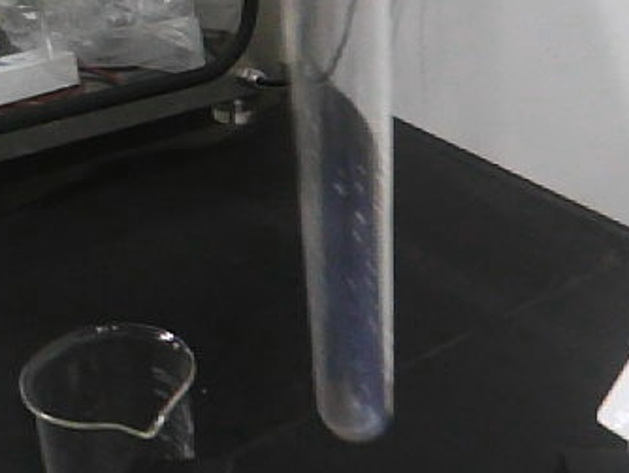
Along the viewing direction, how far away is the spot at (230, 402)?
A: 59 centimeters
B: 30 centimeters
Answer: A
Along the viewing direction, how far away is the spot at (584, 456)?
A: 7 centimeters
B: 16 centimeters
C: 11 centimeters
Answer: C
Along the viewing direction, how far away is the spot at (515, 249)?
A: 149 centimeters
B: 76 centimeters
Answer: B
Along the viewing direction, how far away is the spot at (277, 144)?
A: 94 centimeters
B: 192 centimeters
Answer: A
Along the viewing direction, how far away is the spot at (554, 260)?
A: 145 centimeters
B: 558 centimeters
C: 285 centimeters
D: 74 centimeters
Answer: D
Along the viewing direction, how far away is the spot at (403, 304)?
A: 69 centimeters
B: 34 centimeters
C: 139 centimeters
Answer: A
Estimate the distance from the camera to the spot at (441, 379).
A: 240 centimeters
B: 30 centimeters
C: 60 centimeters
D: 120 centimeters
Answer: C
